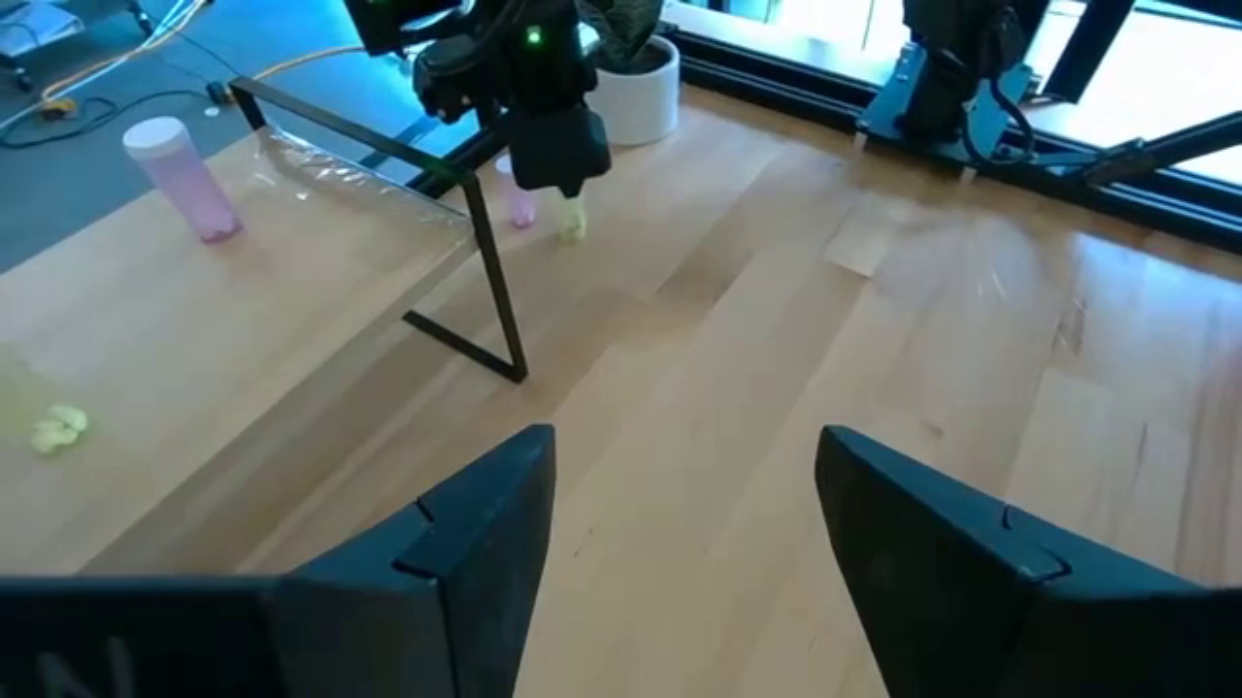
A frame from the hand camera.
Could you tell me the width of the pink bottle located at <162, 148> in centimeters?
~2.5 cm
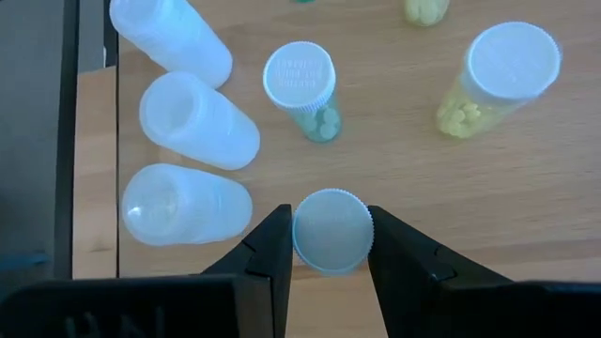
Could you tell me the width of the white-topped bottle located at <194, 123> in centimeters?
~3.1 cm
